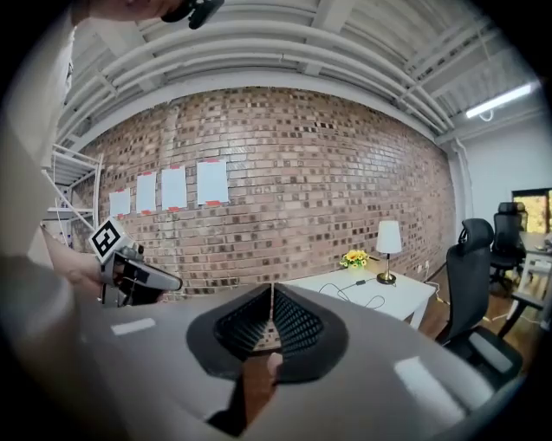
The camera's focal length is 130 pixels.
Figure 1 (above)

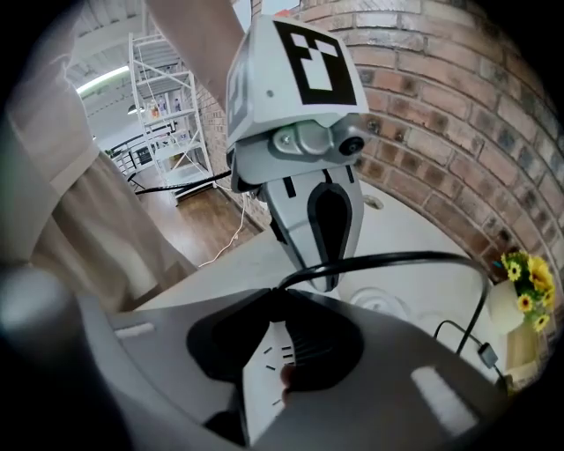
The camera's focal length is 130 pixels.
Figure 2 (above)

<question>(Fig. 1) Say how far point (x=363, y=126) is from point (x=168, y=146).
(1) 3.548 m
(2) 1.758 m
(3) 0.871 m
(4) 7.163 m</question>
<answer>2</answer>
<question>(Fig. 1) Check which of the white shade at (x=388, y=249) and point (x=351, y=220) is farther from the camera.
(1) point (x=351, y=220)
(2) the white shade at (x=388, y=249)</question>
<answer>1</answer>
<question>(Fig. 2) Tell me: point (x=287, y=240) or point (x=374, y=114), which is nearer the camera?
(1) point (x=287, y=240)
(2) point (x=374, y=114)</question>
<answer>1</answer>
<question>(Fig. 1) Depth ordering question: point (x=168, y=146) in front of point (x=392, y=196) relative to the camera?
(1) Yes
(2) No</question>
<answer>1</answer>
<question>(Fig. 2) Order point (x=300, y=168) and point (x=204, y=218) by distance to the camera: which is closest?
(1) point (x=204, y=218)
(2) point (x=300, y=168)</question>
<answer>2</answer>
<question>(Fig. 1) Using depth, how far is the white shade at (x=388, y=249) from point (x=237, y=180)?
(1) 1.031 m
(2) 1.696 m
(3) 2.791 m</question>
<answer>1</answer>
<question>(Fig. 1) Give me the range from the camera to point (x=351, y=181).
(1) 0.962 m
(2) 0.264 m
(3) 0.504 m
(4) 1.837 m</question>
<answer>1</answer>
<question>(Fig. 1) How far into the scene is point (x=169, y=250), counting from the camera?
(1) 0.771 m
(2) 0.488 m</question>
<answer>1</answer>
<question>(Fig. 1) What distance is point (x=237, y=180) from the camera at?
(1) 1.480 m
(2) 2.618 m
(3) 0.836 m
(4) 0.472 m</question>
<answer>3</answer>
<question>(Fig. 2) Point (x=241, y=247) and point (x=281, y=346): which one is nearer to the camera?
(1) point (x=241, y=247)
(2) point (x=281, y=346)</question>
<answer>2</answer>
